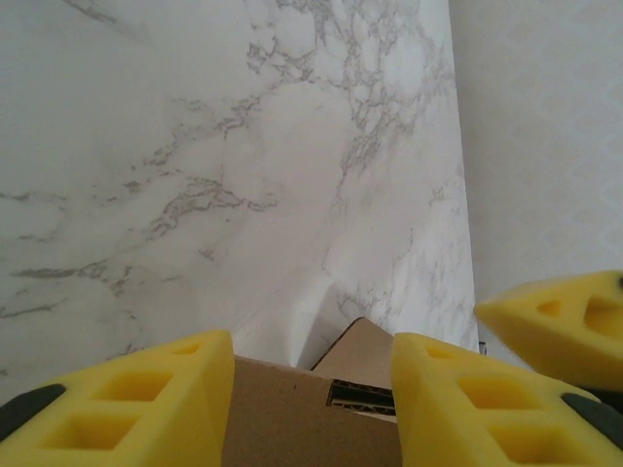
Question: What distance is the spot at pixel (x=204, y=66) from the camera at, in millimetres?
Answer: 137

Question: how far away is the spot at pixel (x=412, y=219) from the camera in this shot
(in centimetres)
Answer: 34.0

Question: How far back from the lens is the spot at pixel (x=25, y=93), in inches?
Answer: 3.5

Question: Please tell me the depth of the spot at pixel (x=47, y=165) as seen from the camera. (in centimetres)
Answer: 9.3

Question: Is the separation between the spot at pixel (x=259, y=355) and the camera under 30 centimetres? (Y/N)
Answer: Y.

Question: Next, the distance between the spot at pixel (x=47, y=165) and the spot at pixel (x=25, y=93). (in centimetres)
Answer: 1.7

